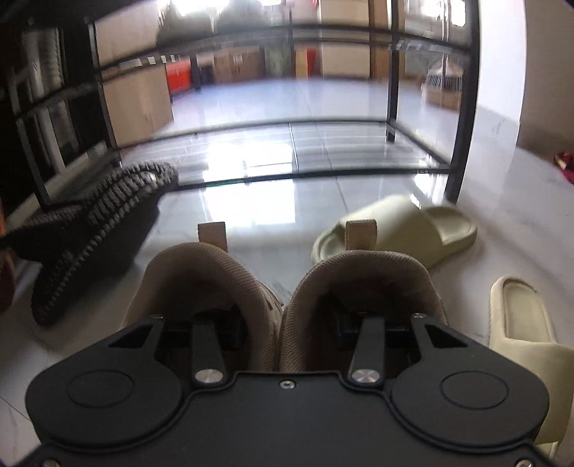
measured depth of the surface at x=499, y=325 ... 0.188 m.
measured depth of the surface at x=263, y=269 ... 0.302 m.
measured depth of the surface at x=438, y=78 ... 1.062 m.
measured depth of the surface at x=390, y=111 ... 0.575 m.
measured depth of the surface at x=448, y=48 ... 0.252 m.
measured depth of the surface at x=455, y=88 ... 1.007 m.
